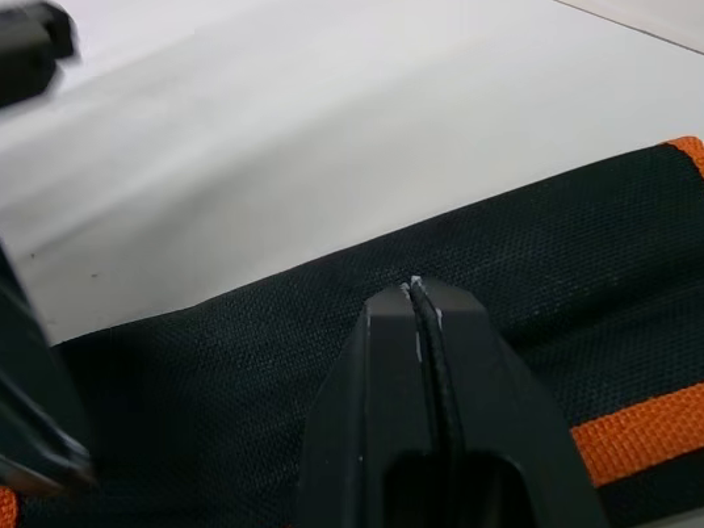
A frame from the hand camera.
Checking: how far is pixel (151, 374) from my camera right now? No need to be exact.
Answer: 11 cm from the camera.
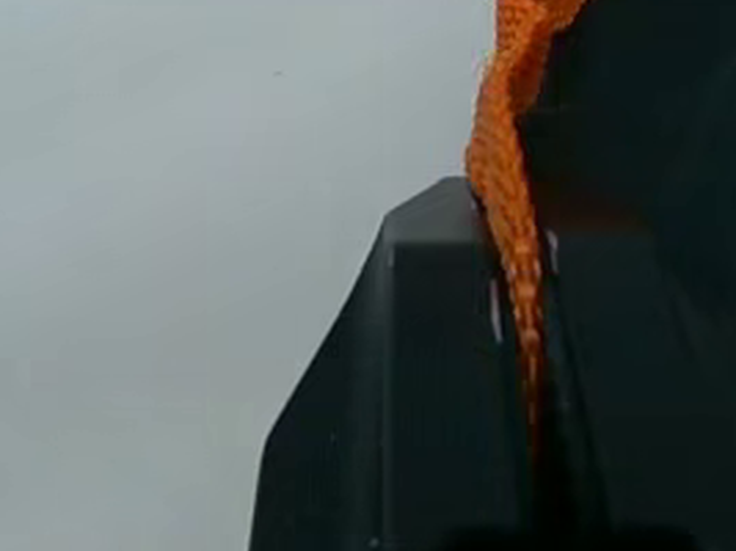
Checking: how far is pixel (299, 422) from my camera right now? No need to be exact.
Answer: 7 cm from the camera.
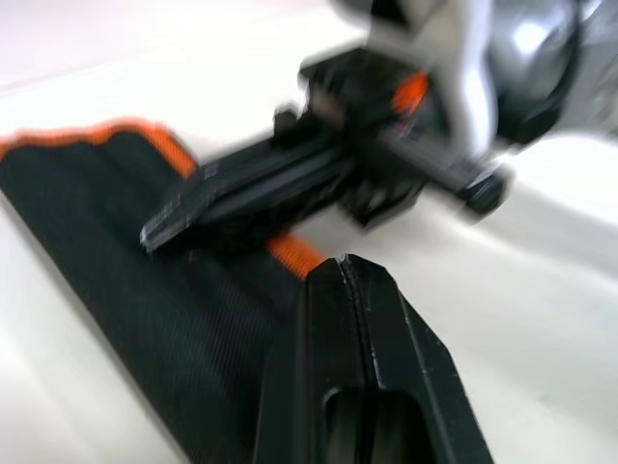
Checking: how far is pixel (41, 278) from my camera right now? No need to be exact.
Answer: 12 cm from the camera.
